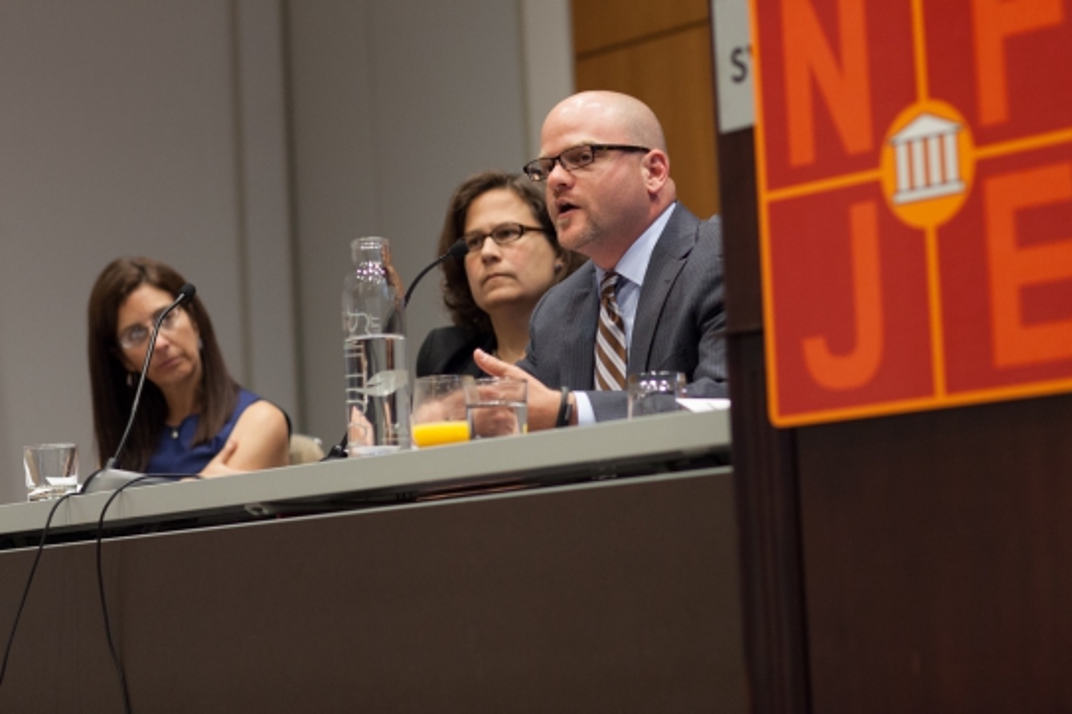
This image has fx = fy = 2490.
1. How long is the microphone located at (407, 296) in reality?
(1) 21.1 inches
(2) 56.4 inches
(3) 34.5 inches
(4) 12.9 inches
4
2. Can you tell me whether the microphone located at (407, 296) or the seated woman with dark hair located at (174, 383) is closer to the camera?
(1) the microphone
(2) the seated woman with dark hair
1
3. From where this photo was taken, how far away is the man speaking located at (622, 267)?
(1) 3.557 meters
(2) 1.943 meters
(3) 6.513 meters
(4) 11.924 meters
1
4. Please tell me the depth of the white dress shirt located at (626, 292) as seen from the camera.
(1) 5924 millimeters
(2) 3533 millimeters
2
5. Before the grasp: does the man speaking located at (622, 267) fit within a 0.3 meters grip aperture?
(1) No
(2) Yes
1
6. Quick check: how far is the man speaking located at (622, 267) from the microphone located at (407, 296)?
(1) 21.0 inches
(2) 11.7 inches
1
